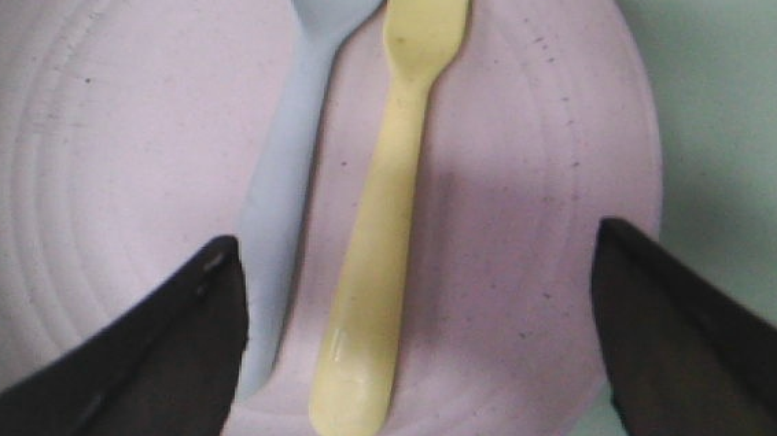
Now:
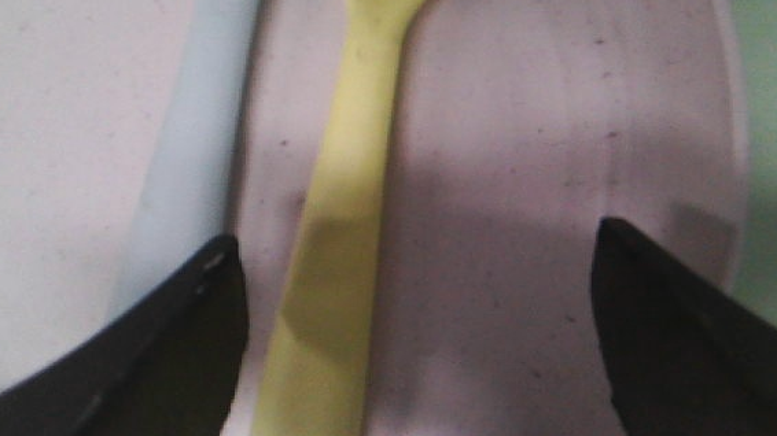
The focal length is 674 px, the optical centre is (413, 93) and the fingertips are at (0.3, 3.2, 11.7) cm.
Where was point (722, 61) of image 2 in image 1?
[644, 111]
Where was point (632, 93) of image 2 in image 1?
[588, 135]
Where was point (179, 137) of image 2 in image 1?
[275, 156]
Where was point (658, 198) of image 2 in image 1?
[606, 208]
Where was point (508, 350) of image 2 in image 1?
[502, 317]
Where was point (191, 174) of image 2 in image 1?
[282, 182]
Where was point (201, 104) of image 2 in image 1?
[291, 134]
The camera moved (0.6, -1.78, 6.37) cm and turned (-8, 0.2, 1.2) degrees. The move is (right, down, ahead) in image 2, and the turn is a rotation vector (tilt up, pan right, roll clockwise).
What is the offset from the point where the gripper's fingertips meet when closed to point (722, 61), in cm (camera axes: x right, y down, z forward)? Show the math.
In image 1: (644, 111)
Lens distortion: small
With the camera's turn undone = (644, 111) rotated by (8, -0.2, -1.2) degrees = (642, 12)
Parallax in x = 642 − 722 = -80 px
Pixels from centre = 642 − 413 = 229 px
Depth = (focal length × move right − pixels from centre × move ahead) / parallax = (674 × 0.6 − 229 × 6.37) / (-80) = (404.4 − 1458.73) / (-80) = -1054.33 / (-80) = 13.2 cm
Right of the camera = (x − centre x) × depth / focal length = (722 − 413) × 13.2 / 674 = 6.1 cm
Down from the camera = (y − centre y) × depth / focal length = (61 − 93) × 13.2 / 674 = -0.6 cm
Offset = (right, down, depth) − fingertips = (6.1, -0.6, 13.2) − (0.3, 3.2, 11.7) = (5.8, -3.8, 1.5) cm
Would the fingertips close on that exact spot? no
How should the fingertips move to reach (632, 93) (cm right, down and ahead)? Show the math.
In image 1: (588, 135)
Lens distortion: small
With the camera's turn undone = (588, 135) rotated by (8, -0.2, -1.2) degrees = (586, 37)
Parallax in y = 37 − 93 = -56 px
Pixels from centre = 37 − 93 = -56 px
Depth = (focal length × move down − pixels from centre × move ahead) / parallax = (674 × (-1.78) − (-56) × 6.37) / (-56) = (-1199.72 − (-356.72)) / (-56) = -843 / (-56) = 15.1 cm
Right of the camera = (x − centre x) × depth / focal length = (632 − 413) × 15.1 / 674 = 4.9 cm
Down from the camera = (y − centre y) × depth / focal length = (93 − 93) × 15.1 / 674 = 0.0 cm
Offset = (right, down, depth) − fingertips = (4.9, 0.0, 15.1) − (0.3, 3.2, 11.7) = (4.6, -3.2, 3.4) cm
Would the fingertips close on that exact spot? no
